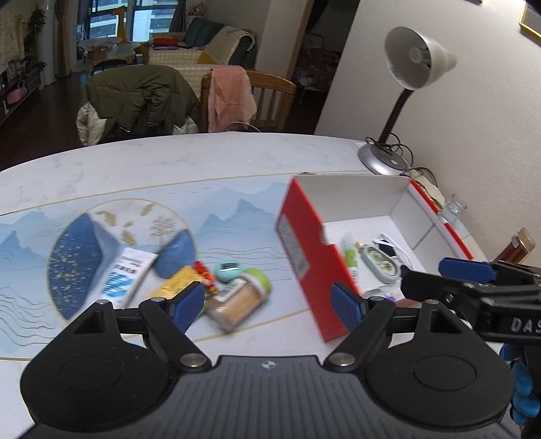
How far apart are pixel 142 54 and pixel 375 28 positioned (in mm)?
3377

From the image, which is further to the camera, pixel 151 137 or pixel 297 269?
pixel 151 137

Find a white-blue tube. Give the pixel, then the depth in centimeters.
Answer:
[123, 277], 28.6 centimeters

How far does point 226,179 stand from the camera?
496mm

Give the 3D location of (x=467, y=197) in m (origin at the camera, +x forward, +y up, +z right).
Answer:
(0.636, 0.093, 0.651)

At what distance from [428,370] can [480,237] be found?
0.852 metres

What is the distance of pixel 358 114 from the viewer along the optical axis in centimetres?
101.7

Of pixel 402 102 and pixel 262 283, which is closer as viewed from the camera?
pixel 262 283

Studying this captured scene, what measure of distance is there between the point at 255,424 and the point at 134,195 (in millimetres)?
456

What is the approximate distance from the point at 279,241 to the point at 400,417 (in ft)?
1.250

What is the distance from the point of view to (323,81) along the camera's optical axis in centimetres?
310.8

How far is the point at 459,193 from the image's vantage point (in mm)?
663

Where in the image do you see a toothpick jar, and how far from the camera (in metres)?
(238, 300), 0.290 metres

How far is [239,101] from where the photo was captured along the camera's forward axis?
42.53 inches

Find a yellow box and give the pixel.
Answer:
(172, 286)

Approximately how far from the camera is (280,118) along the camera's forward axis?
1216mm

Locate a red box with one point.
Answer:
(306, 250)

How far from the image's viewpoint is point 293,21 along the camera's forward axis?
1.579 metres

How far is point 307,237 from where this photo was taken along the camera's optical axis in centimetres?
33.3

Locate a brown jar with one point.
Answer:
(519, 242)

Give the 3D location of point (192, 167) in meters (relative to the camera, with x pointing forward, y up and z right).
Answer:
(0.501, 0.120, -0.156)
